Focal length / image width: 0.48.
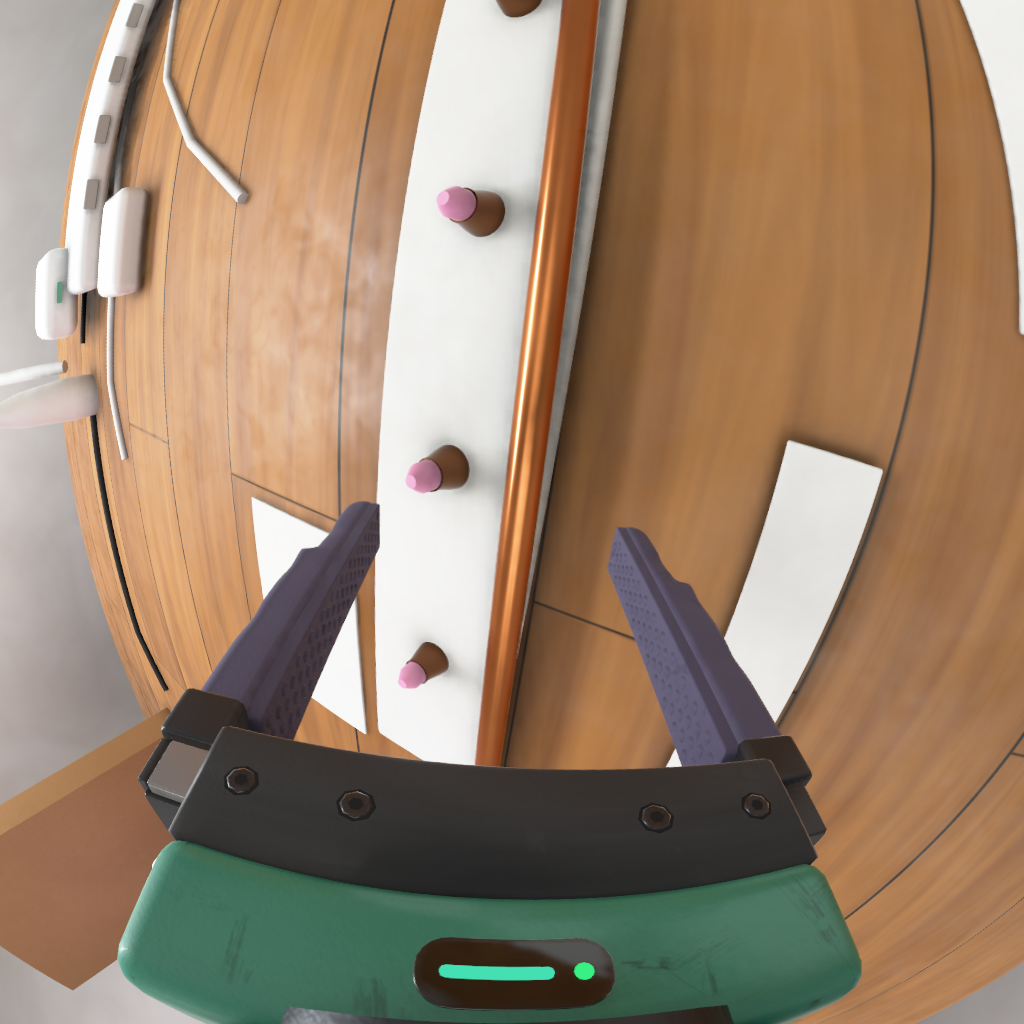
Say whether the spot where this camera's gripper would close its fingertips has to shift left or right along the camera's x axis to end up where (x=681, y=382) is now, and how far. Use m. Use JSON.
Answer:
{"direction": "right", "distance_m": 0.072}

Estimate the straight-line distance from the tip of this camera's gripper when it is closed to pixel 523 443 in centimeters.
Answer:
4.6

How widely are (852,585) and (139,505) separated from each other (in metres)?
0.724

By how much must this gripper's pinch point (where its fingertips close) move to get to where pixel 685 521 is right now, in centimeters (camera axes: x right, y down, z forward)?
(7.8, -0.5, 2.9)

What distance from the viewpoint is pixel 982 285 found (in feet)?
0.355

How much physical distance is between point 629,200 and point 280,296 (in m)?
0.229

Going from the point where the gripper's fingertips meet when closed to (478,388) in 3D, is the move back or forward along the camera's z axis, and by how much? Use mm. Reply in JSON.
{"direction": "forward", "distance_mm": 47}

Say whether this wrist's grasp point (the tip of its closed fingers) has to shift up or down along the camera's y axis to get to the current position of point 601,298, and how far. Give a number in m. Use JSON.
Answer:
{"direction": "up", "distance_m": 0.097}

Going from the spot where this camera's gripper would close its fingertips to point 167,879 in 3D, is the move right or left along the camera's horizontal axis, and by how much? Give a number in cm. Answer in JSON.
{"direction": "left", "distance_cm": 3.1}

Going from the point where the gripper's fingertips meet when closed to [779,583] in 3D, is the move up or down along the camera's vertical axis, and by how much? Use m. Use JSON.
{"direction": "down", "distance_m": 0.020}

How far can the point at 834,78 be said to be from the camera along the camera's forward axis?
107 millimetres

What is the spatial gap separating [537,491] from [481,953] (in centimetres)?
17.9

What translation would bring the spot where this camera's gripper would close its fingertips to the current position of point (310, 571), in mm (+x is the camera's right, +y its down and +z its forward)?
(-45, 6, -53)

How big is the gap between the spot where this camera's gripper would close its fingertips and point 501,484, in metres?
0.059

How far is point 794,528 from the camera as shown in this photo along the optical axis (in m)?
0.167

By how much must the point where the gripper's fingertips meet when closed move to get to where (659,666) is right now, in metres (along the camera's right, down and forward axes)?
(0.041, 0.029, -0.056)

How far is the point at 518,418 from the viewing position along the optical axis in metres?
0.192

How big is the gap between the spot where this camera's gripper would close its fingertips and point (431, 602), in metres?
0.116

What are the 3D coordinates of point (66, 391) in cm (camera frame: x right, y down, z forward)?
(-64.3, -17.4, 48.5)

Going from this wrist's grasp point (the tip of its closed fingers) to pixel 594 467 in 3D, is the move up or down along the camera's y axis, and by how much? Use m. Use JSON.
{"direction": "up", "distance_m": 0.028}
